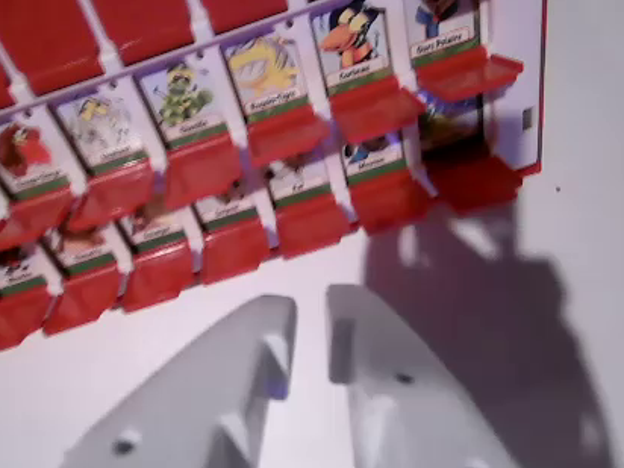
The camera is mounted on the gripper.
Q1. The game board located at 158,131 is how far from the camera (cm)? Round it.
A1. Approx. 19 cm

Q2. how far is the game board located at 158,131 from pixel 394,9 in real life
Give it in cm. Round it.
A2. Approx. 9 cm

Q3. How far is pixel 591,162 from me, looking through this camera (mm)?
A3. Approx. 237 mm

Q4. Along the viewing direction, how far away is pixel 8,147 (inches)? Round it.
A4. Approx. 7 in

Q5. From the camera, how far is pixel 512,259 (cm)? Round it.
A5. Approx. 23 cm

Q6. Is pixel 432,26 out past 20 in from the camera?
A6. No

